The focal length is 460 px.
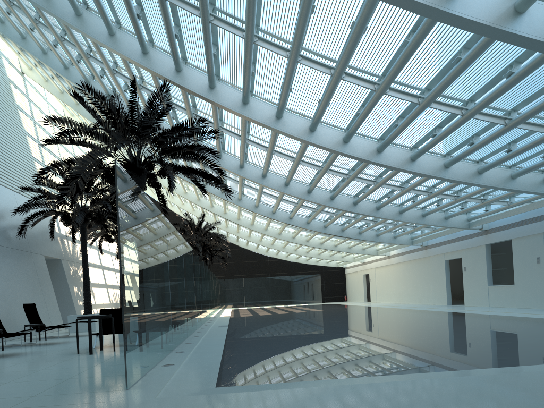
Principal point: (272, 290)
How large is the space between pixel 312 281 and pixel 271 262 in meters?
4.28

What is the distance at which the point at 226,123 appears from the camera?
603 inches

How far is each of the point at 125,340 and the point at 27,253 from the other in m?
15.1

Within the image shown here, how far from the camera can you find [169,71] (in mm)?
12087

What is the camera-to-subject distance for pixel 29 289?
17.3 metres

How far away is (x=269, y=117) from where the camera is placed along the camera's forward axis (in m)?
12.3

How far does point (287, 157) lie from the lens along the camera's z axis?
15.5 m

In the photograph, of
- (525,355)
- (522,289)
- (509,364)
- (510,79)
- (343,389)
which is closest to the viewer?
(343,389)

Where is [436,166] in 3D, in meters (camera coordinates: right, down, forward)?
(4.49, -3.37, 12.64)

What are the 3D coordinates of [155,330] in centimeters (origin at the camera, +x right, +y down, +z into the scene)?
(-184, 64, 730)

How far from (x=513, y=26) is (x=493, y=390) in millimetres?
5149

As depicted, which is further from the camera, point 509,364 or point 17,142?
point 17,142

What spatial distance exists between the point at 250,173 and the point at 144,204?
39.1ft

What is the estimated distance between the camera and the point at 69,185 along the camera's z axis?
10668mm

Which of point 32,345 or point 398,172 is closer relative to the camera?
point 32,345

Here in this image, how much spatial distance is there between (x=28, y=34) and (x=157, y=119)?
8.59m

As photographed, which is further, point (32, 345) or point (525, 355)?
point (32, 345)

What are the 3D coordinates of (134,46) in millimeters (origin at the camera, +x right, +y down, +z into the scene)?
(-3578, -6325, 12021)

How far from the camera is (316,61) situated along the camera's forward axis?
370 inches

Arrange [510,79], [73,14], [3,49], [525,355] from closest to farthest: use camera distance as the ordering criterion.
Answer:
[525,355], [510,79], [73,14], [3,49]

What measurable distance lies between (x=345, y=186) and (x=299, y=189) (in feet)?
8.51

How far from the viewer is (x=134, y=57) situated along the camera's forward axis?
39.4 feet

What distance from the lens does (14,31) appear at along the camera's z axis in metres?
17.7
